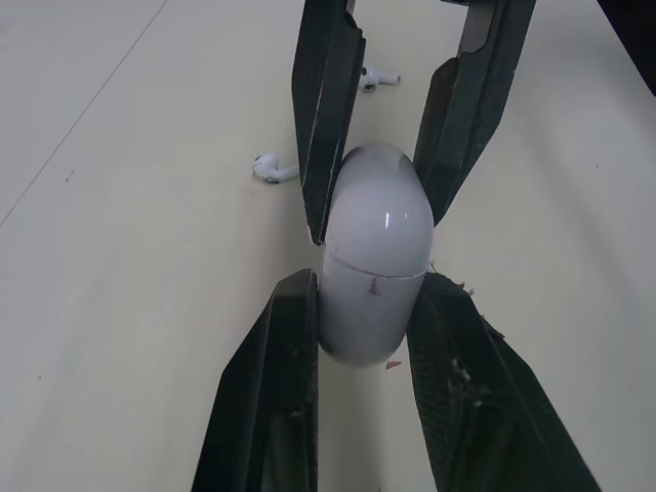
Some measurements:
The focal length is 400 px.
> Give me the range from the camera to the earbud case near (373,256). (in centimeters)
7.3
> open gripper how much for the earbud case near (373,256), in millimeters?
20
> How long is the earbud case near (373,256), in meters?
0.052
